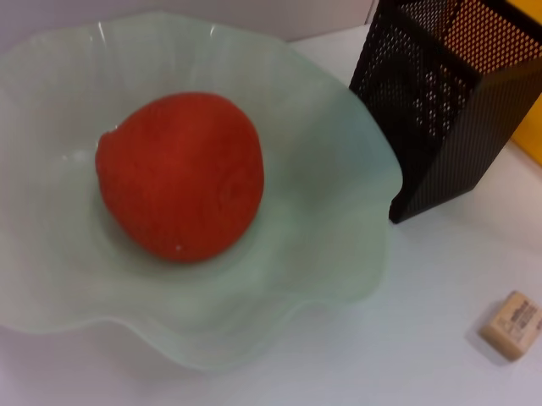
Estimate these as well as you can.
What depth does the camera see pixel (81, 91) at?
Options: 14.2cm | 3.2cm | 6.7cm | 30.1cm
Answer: 30.1cm
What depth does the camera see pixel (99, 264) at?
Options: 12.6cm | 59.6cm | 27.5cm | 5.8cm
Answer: 27.5cm
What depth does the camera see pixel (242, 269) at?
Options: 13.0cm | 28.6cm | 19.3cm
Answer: 28.6cm
